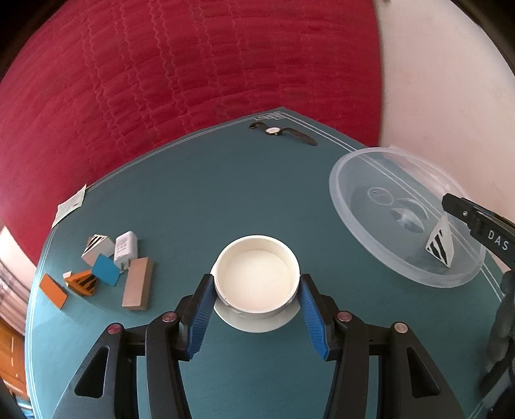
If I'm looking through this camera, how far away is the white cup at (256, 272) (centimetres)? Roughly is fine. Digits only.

12

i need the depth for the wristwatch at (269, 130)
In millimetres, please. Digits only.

392

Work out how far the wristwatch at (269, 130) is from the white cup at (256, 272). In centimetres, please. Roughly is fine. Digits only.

36

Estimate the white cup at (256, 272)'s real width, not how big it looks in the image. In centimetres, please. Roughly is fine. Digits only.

5

